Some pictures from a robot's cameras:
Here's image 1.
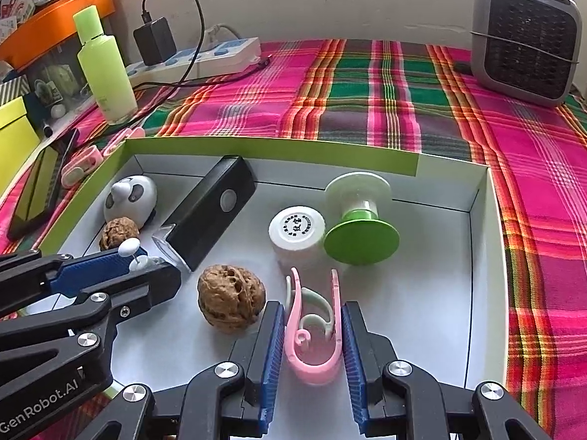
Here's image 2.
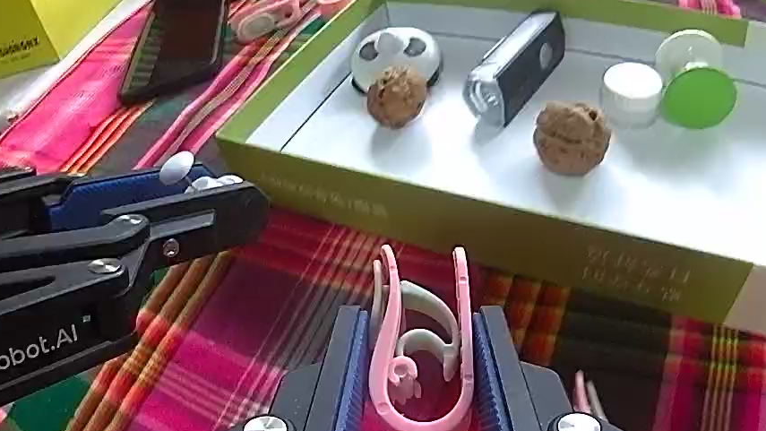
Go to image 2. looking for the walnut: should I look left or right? right
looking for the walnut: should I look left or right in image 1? left
